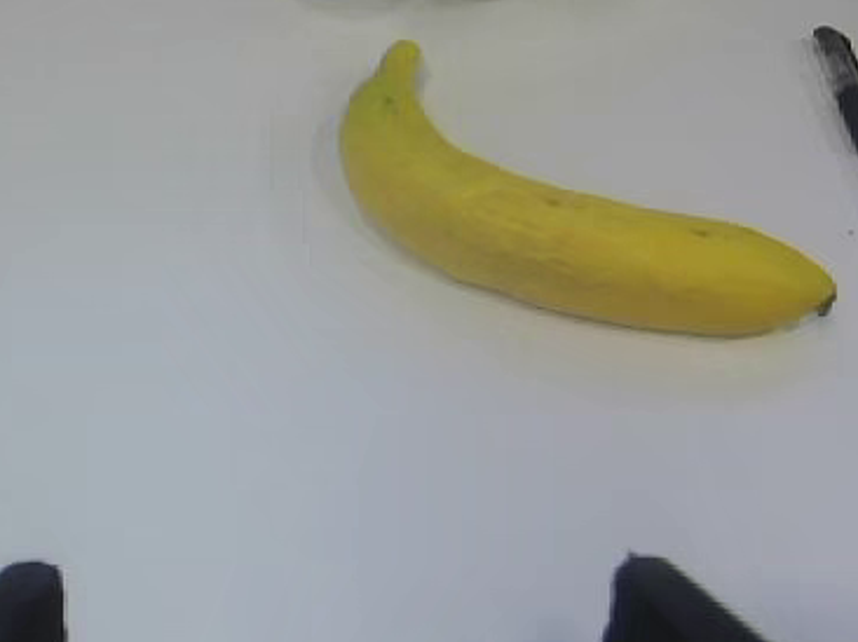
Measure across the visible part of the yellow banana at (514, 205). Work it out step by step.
Physical size ~ 16.9 cm
Edges: (344, 114), (757, 334)
Size in the image = sqrt((757 - 344)**2 + (334 - 114)**2) = 468 px
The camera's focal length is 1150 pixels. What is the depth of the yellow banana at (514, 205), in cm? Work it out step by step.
Depth = focal length * physical size / size in the image = 1150 * 16.9 / 468 = 41.5 cm
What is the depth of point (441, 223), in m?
0.404
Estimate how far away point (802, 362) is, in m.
0.398
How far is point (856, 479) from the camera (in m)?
0.371
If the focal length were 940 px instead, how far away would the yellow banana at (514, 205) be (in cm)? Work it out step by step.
Depth = focal length * physical size / size in the image = 940 * 16.9 / 468 = 33.9 cm
